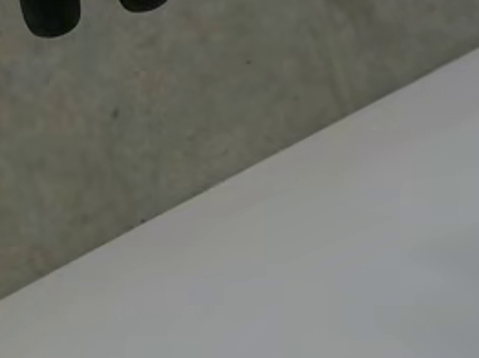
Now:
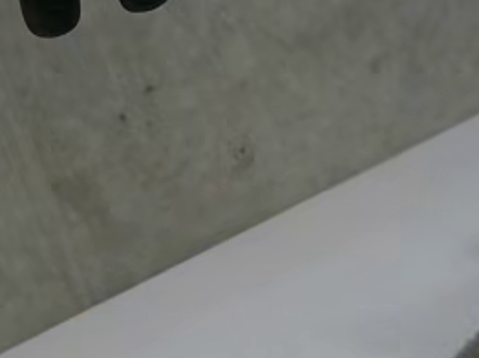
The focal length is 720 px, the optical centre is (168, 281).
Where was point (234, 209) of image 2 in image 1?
out of view
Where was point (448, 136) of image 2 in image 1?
out of view
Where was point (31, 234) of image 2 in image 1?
[300, 37]
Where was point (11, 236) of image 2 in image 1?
[281, 39]
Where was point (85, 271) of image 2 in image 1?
[349, 74]
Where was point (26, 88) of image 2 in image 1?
out of view
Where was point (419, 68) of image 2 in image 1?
out of view
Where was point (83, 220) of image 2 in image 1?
[349, 21]
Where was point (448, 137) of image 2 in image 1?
out of view
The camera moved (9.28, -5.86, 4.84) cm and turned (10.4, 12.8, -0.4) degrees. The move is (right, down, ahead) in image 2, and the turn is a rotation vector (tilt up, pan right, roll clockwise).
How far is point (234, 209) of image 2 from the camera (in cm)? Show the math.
Same point in image 1: out of view, so can't triangulate
Estimated depth ≈ 74.0 cm
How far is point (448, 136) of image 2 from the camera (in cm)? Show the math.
Same point in image 1: out of view, so can't triangulate
Estimated depth ≈ 83.0 cm
